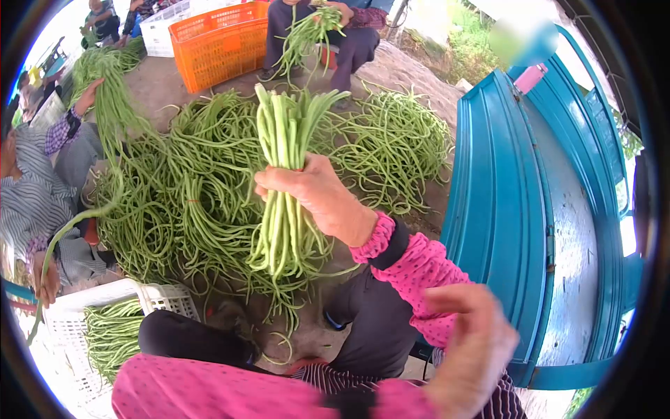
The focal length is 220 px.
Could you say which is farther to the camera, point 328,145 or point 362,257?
point 328,145

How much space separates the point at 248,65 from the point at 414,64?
53.76 inches

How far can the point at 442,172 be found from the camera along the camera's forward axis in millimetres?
960

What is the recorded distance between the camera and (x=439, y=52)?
2.517 metres

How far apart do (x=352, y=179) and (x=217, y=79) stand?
840 millimetres

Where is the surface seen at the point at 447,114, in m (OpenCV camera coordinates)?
(0.852, -0.612, 1.184)

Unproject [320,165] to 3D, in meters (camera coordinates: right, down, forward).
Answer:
(-0.002, -0.044, 0.240)

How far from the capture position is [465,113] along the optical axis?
0.696 m

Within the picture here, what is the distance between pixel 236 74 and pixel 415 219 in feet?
3.675

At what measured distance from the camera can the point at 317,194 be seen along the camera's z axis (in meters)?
0.214

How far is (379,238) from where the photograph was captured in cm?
21.9

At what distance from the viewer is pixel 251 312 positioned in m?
0.602

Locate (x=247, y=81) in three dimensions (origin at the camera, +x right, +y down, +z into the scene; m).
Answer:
(-0.383, -0.628, 0.915)

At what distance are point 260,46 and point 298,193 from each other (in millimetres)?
1063

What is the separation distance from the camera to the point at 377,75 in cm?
115.5

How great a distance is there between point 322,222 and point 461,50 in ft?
18.525

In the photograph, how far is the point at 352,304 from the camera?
0.425 metres

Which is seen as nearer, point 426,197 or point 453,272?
point 453,272

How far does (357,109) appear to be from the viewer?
99.0cm

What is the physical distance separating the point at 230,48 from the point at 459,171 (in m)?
1.085
